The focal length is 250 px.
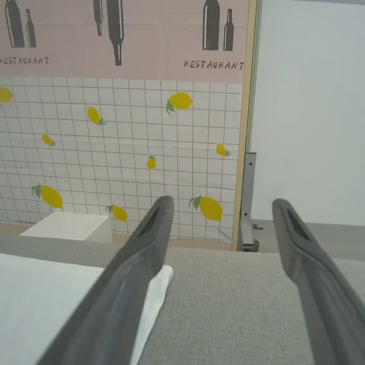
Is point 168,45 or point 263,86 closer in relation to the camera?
point 168,45

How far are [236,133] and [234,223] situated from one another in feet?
1.063

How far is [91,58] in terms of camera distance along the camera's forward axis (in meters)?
0.795

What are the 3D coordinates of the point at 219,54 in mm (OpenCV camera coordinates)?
(107, -376, 716)

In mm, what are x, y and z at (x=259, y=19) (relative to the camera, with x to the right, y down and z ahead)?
(262, -563, 820)

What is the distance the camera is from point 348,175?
0.940 m

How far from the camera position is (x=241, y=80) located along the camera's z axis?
725 mm

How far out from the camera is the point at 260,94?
2.985ft

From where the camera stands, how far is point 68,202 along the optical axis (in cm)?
99.8

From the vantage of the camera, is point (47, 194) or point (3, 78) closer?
point (3, 78)

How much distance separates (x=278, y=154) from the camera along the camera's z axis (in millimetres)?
970

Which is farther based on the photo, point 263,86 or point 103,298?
point 263,86

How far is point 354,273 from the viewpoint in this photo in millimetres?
327

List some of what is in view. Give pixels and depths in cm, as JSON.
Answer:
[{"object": "lemon-print wall", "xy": [67, 152], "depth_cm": 92.4}]

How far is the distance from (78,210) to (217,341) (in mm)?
879

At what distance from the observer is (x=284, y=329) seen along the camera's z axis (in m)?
0.245

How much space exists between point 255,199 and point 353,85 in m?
0.573

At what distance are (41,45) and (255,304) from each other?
0.935 m
